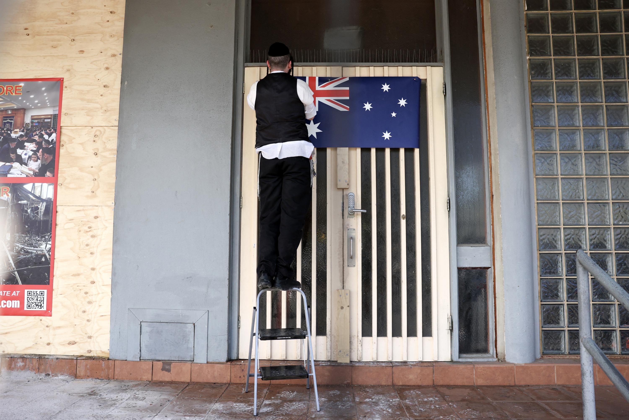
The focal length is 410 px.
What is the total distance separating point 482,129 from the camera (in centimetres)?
357

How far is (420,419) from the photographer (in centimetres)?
256

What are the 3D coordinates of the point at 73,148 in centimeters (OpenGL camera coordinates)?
(-208, 53, -355)

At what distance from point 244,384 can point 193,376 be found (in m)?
0.42

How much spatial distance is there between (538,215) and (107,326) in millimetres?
3744

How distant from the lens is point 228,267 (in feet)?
11.0

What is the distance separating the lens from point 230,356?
3.37m

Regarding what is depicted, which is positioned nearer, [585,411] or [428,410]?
[585,411]

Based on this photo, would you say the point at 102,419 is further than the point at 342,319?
No

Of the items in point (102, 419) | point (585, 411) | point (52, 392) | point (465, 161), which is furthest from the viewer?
point (465, 161)

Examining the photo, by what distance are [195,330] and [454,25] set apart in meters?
3.43

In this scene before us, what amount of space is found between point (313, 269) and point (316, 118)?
130cm

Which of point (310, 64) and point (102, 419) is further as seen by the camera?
point (310, 64)

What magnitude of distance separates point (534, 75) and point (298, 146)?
2.27 m

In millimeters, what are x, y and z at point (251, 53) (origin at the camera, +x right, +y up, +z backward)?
(-579, 1430, -3744)

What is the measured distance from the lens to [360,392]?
306 cm

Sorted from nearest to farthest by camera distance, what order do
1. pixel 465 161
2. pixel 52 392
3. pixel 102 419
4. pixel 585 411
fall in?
pixel 585 411, pixel 102 419, pixel 52 392, pixel 465 161

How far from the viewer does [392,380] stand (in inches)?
127

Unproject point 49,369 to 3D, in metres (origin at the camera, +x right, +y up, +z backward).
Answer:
(-2.14, -1.29, -3.31)

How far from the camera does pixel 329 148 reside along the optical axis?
11.6 feet

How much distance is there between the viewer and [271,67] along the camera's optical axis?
3010mm

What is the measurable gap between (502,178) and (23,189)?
4075 mm

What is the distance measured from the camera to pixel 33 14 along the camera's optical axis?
12.1 ft
